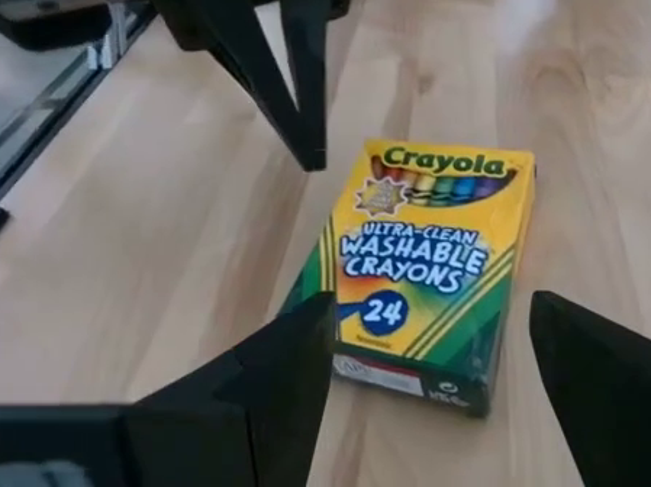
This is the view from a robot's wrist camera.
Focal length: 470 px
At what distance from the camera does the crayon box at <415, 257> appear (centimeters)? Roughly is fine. 17 centimeters
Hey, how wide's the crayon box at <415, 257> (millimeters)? 72 millimeters
